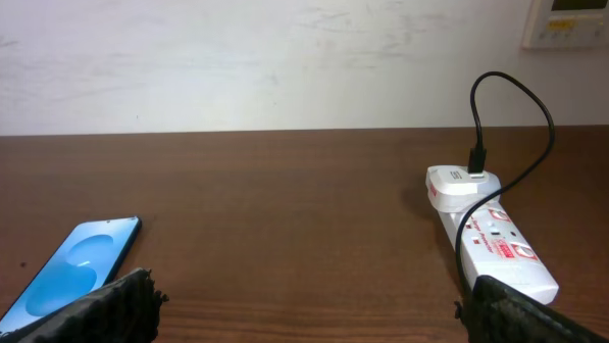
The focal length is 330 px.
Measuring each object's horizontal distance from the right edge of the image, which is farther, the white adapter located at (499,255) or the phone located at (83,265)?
the phone
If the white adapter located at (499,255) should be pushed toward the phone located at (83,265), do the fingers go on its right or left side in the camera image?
right
